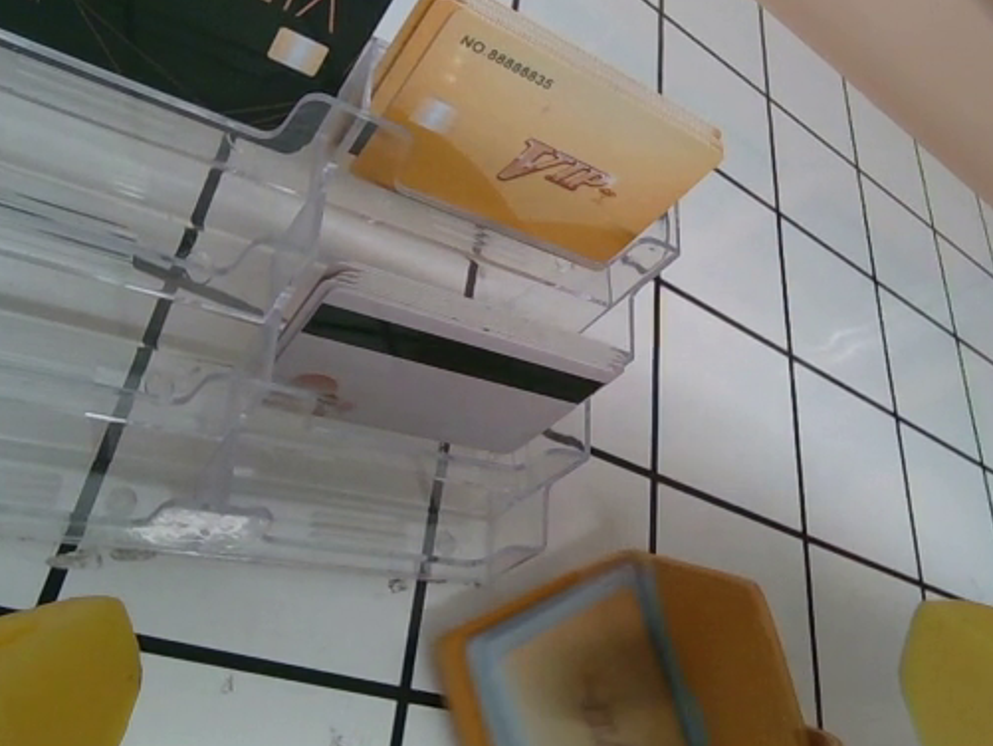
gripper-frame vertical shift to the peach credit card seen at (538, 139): Up 3.2 cm.
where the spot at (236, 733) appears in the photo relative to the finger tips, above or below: Below.
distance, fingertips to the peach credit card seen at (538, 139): 13.5 cm.
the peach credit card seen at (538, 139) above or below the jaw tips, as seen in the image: Above.
